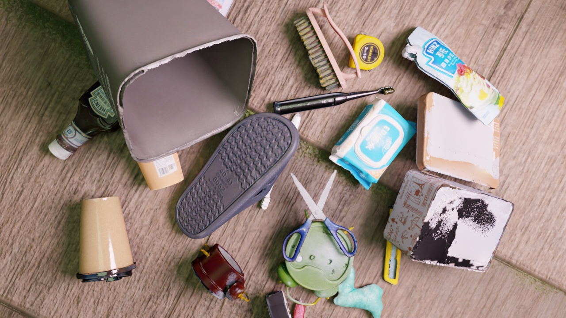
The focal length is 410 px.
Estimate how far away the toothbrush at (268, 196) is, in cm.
71.3
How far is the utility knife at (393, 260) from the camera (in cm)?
72.7
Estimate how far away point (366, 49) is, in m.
0.688
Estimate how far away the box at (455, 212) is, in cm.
66.3
